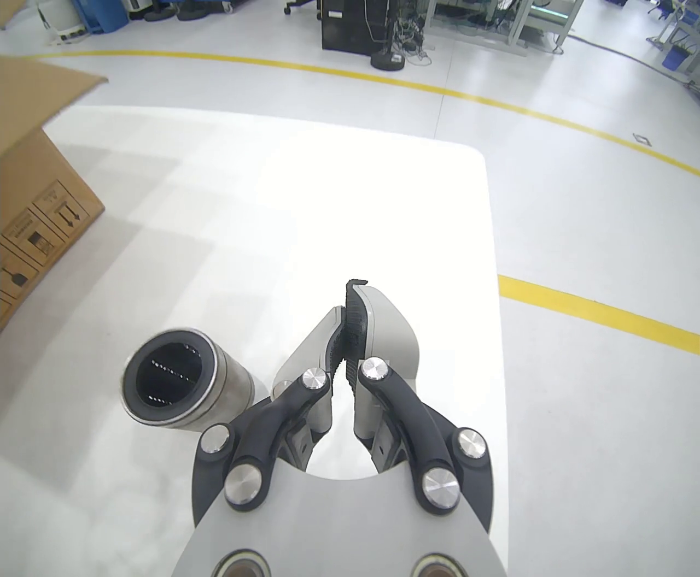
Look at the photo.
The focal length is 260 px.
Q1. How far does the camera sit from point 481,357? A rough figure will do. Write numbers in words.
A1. Twenty-two centimetres

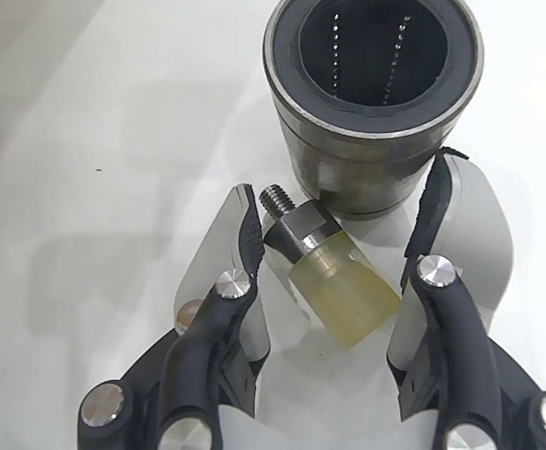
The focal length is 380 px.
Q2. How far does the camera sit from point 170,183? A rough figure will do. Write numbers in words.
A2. Sixteen centimetres

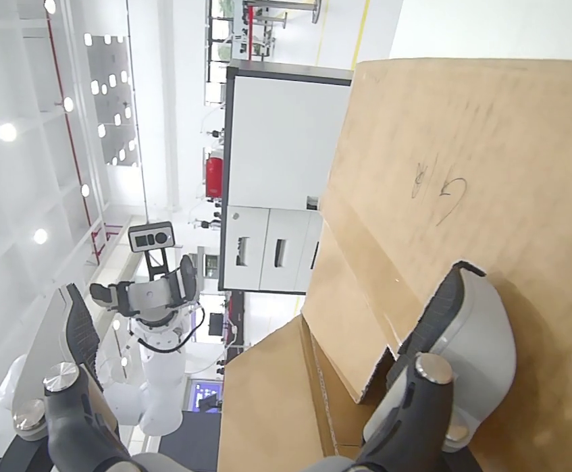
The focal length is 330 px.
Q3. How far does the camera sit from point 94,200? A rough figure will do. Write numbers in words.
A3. Five hundred eighty-six centimetres

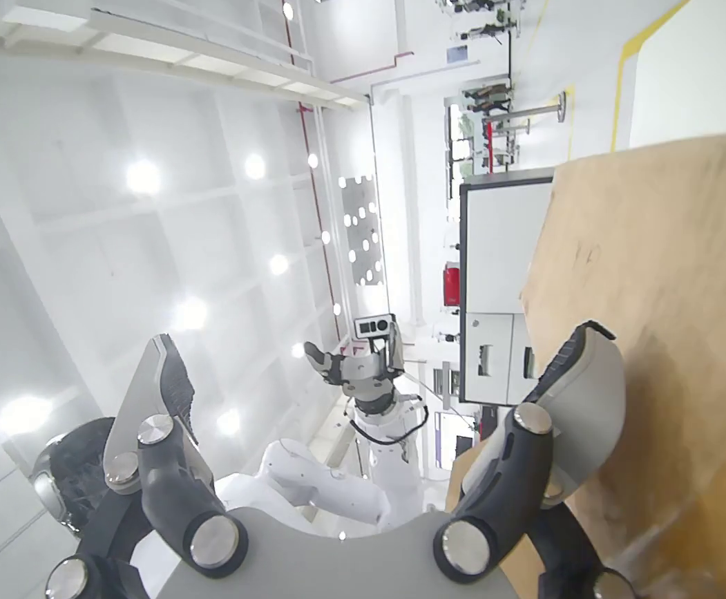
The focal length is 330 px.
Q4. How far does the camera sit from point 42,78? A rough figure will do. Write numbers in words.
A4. Two hundred eighty-three centimetres

